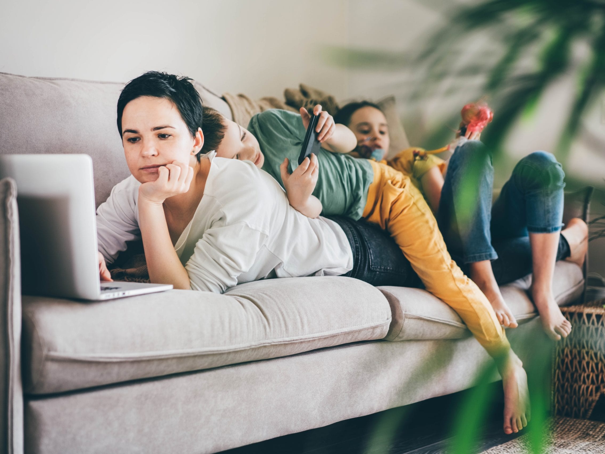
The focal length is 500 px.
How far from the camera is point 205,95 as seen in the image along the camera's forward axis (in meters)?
1.64

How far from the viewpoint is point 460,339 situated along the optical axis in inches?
51.7

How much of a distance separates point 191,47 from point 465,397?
6.91ft

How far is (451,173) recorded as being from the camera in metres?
1.34

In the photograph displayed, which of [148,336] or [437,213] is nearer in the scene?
[148,336]

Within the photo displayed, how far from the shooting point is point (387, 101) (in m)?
2.05

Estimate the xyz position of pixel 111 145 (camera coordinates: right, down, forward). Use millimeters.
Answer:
(-530, -226, 1380)

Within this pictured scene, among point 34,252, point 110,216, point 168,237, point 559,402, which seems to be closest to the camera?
point 34,252

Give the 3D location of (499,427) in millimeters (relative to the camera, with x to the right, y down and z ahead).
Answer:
(528, 535, 1341)

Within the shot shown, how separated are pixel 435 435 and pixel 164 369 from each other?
0.77 metres

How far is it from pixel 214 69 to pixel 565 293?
5.41 ft

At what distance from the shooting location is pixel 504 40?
23 cm

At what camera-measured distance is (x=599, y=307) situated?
4.89 feet

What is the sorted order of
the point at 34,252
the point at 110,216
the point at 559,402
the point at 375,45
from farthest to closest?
1. the point at 559,402
2. the point at 110,216
3. the point at 34,252
4. the point at 375,45

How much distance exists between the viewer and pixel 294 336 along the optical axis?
1.00 meters

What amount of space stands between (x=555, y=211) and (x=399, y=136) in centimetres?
86

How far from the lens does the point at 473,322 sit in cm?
127

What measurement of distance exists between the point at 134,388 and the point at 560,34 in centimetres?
81

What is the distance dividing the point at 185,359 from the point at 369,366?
471 millimetres

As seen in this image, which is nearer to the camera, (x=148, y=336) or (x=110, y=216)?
(x=148, y=336)

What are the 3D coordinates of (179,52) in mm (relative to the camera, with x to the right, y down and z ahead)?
(-512, -723, 2070)

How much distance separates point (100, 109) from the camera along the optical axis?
54.8 inches
